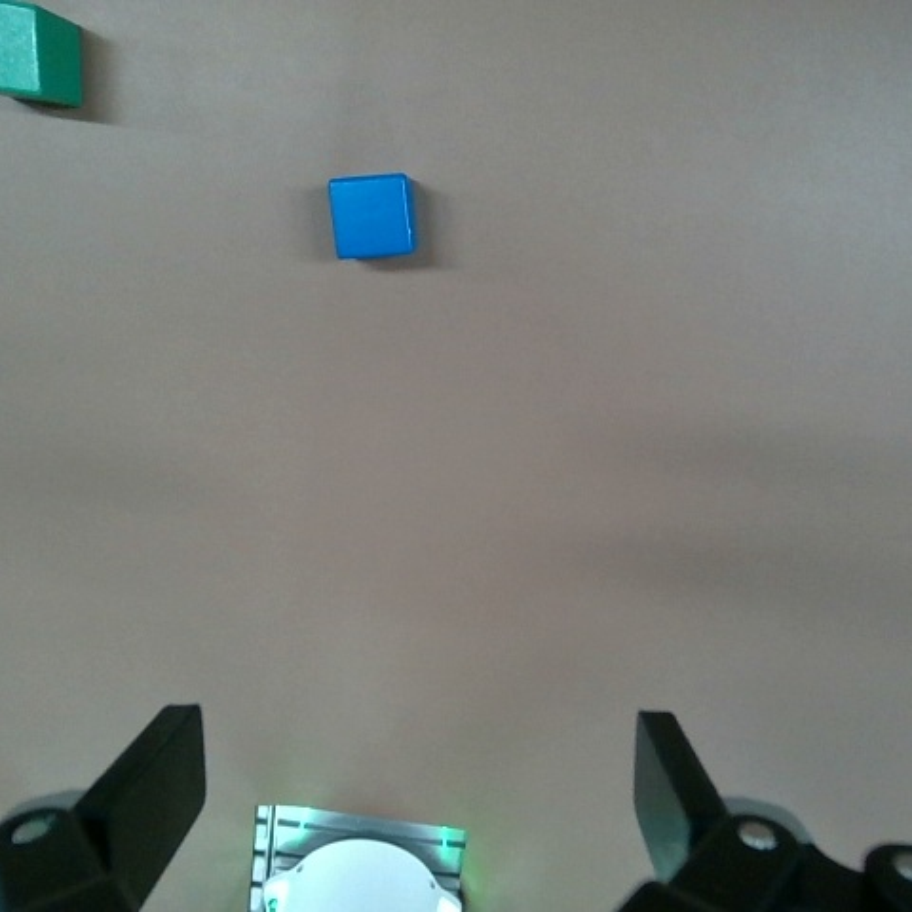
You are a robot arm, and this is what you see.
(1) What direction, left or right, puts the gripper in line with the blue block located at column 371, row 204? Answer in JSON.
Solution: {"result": "left"}
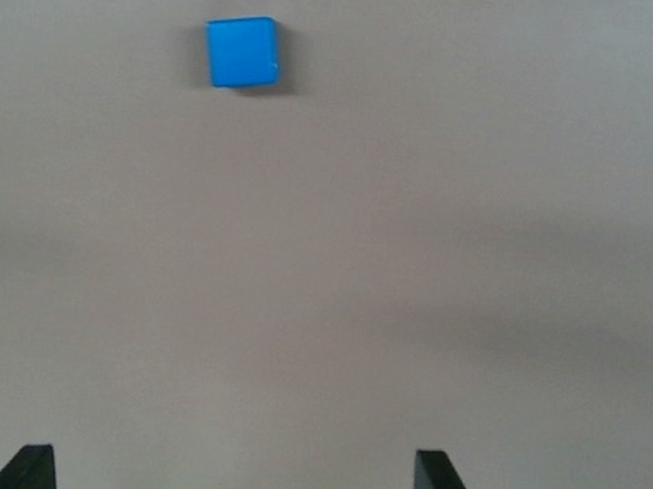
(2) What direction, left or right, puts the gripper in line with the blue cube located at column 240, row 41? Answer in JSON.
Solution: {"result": "left"}
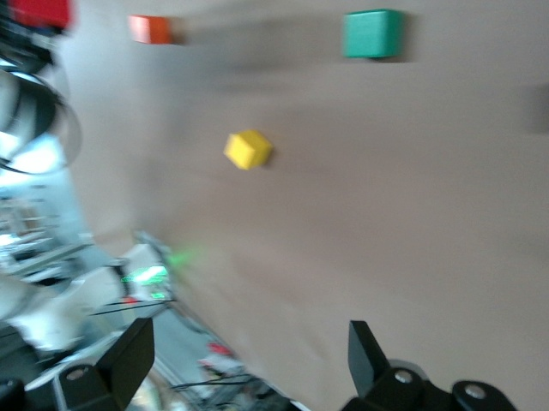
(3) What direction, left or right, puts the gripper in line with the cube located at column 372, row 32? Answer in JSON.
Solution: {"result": "right"}
